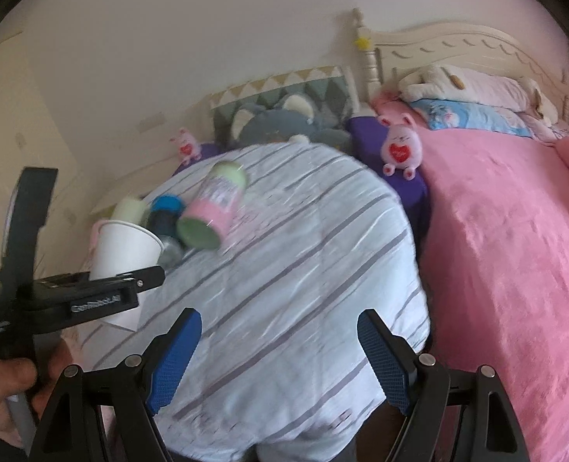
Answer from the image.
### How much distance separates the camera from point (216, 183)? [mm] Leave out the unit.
320

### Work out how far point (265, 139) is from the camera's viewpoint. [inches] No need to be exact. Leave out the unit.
36

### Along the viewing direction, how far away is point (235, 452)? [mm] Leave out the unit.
226

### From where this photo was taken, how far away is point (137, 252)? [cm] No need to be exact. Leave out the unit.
19

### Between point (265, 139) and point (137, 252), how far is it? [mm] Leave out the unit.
840

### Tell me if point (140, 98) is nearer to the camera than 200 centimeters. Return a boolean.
true

